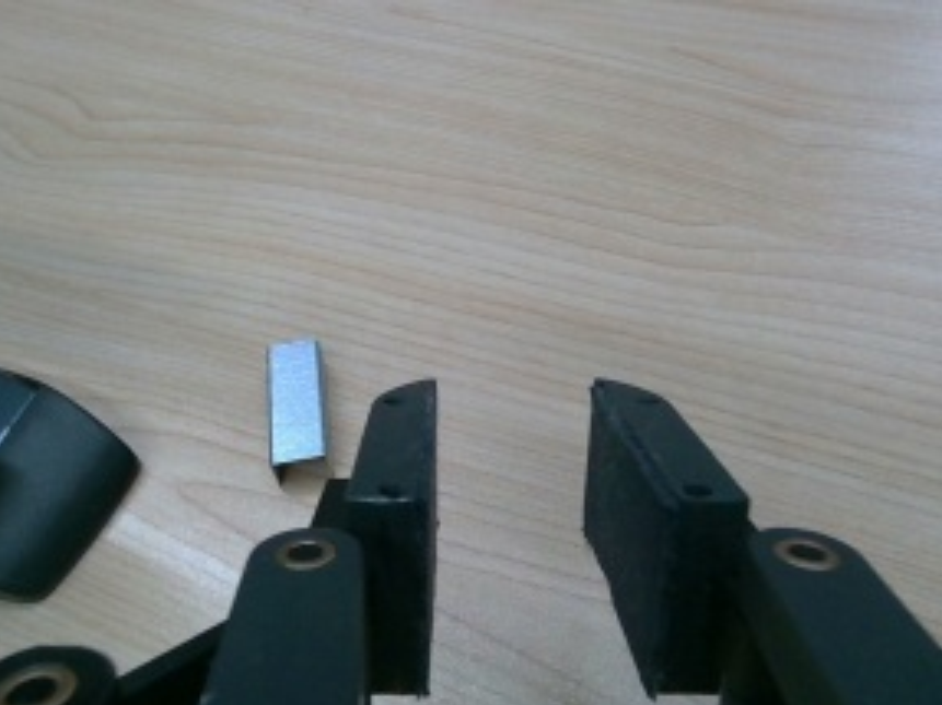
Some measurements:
(1) What's the grasp width for the staple strip?
Solution: A gripper closing on the staple strip needs an opening of about 1.2 cm.
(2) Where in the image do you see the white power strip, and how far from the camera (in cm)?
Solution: No white power strip in view, so I can't say.
